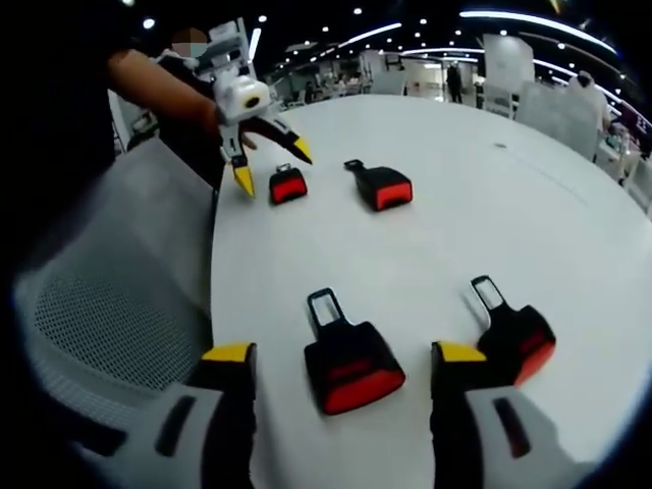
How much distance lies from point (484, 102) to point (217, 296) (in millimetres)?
3306

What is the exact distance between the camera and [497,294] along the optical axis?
136 mm

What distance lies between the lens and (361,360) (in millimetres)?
105

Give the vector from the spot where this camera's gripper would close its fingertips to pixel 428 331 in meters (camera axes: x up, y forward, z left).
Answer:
(0.005, 0.007, -0.062)

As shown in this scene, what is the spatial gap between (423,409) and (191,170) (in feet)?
1.637

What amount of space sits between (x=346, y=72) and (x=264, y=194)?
6.145 m

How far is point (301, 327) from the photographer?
0.506 feet

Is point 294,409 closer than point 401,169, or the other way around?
point 294,409

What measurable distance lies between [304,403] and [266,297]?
0.097 meters

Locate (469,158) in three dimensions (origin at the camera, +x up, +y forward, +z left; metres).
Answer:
(0.169, 0.314, -0.250)

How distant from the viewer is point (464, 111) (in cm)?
67.5

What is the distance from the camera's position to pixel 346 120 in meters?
0.644

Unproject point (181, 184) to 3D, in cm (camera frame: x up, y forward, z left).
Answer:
(11.4, 29.6, 26.5)

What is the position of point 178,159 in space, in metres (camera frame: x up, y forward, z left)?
(0.183, 0.322, 0.311)

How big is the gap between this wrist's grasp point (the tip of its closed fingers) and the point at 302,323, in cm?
4.2

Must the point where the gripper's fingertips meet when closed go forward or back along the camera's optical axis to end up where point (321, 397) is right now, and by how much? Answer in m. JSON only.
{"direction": "back", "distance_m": 0.028}

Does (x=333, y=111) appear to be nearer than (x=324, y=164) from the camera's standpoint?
No

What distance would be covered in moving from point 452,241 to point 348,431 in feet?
0.597

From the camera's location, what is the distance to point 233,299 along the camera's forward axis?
7.25 inches

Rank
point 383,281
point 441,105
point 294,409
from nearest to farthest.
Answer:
point 294,409 → point 383,281 → point 441,105

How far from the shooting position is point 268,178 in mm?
370

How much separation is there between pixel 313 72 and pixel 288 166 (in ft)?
20.110

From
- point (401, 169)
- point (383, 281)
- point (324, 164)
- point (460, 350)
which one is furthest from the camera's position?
point (324, 164)

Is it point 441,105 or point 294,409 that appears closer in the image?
point 294,409

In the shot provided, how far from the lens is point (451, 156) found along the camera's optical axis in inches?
12.83

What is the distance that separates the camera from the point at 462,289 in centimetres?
14.9

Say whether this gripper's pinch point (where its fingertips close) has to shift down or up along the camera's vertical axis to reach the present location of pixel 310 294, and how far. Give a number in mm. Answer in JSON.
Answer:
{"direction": "up", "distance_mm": 26}
